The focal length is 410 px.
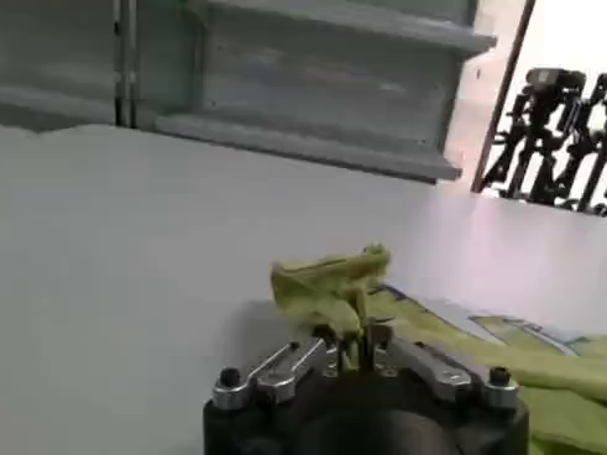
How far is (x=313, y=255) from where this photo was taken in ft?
1.174

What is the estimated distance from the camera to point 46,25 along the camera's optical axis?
1469 millimetres

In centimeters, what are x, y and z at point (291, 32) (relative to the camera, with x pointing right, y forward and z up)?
(-4.0, 140.9, 66.7)

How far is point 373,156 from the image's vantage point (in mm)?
1181

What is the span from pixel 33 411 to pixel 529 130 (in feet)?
4.616

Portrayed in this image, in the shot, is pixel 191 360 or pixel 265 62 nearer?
pixel 191 360

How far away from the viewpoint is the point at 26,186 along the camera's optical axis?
1.342 feet

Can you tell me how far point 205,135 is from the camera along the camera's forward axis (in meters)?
1.206

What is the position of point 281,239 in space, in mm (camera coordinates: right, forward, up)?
(-20, 378, -11)

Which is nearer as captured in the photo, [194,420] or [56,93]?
[194,420]

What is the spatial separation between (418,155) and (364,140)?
0.187 m

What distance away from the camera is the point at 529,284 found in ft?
1.196

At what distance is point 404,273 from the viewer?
0.349m

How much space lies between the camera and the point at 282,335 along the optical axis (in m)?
0.249

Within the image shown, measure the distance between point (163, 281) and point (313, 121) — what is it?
1295mm

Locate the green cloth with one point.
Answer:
(331, 283)

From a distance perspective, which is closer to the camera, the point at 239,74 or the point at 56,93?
the point at 56,93

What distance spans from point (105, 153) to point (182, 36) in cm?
95.9
